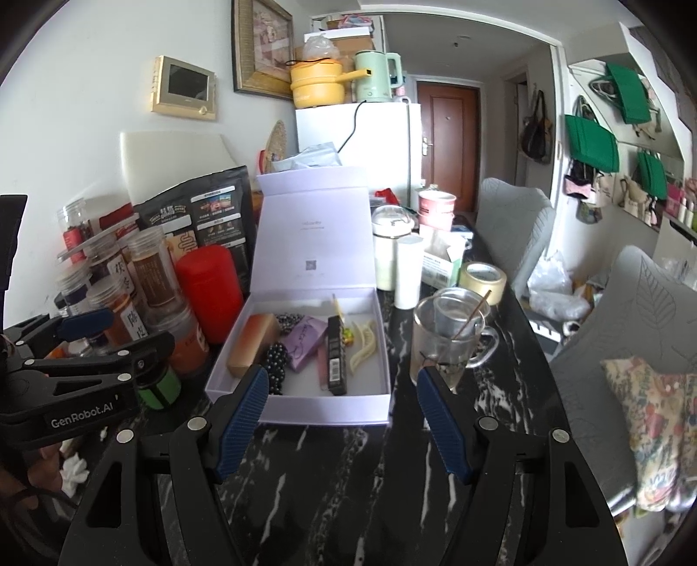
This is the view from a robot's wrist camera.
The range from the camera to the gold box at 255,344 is thirty-six centimetres.
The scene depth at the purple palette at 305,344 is thirty-nine centimetres.
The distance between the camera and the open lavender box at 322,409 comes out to twenty-eight centimetres.
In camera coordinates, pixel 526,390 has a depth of thirty-one centimetres.
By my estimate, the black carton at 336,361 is thirty-four centimetres from the camera.
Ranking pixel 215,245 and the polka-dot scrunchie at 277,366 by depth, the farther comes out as pixel 215,245.
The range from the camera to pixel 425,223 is fifty-five centimetres.
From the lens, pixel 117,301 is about twenty-four centimetres away.
